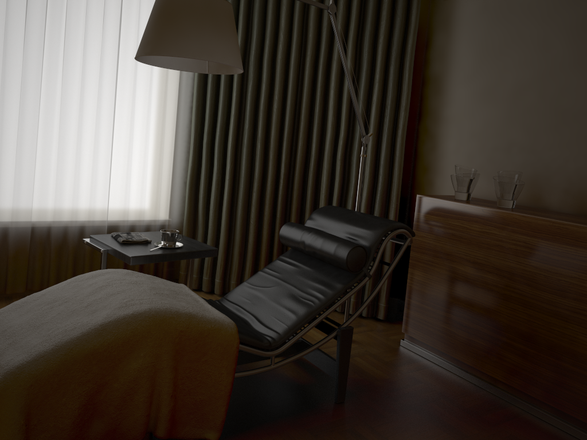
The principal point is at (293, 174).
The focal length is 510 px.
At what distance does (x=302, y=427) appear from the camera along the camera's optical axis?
2029mm

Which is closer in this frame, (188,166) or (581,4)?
(581,4)

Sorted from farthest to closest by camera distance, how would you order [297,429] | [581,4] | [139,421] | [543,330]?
1. [581,4]
2. [543,330]
3. [297,429]
4. [139,421]

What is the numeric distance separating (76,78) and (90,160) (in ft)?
1.73

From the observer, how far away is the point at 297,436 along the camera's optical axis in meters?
1.96

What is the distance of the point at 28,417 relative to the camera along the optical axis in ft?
5.00

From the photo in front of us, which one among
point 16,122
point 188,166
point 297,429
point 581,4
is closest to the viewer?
point 297,429

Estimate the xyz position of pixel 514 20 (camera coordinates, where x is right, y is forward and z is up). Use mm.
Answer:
(1278, 2927, 892)

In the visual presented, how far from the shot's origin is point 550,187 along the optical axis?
2711mm

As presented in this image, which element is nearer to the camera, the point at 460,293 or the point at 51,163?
the point at 460,293

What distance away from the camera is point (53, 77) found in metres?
3.14

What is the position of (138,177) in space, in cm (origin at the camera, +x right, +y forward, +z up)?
(-108, 352, -2)

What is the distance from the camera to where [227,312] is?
2299 millimetres

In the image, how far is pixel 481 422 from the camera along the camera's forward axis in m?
2.19

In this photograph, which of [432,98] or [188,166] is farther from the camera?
[188,166]

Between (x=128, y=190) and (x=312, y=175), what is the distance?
4.13 ft

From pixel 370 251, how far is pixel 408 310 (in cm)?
81

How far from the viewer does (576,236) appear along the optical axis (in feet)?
7.08

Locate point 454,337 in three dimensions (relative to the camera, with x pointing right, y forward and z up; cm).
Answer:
(84, 265, -86)

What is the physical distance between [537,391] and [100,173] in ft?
9.16

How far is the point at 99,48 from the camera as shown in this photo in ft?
10.8

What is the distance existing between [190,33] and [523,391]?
2.15 m

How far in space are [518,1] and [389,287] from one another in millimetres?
1910
